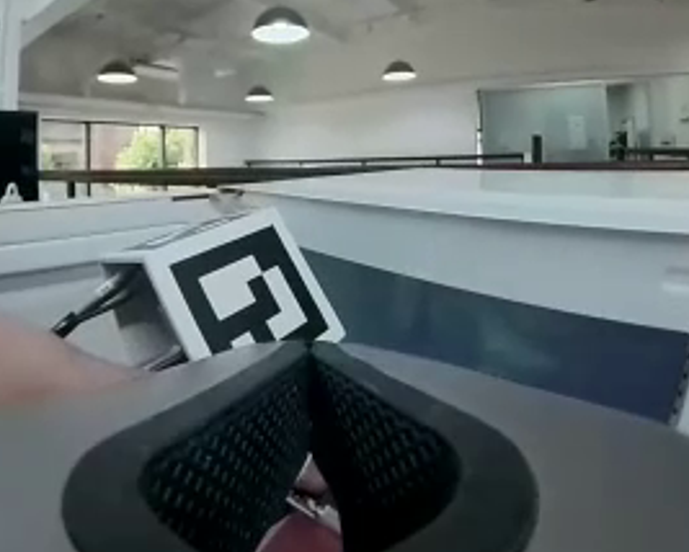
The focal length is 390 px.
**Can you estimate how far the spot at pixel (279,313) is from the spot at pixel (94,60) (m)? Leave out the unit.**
5.79

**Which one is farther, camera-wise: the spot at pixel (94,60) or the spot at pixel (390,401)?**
spot at pixel (94,60)

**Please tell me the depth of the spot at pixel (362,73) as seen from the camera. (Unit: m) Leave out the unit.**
4.79

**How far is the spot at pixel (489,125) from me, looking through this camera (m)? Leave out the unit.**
4.82

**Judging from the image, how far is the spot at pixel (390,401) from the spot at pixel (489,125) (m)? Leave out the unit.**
5.49

